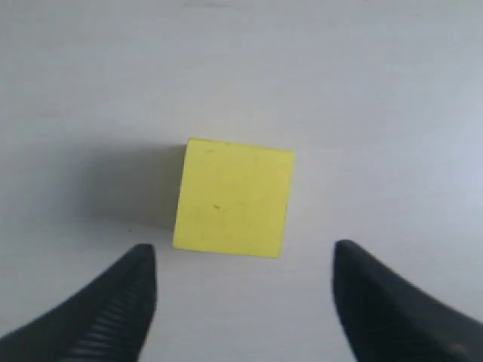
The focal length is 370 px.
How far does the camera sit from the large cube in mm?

206

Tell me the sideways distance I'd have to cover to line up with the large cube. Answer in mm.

3 left

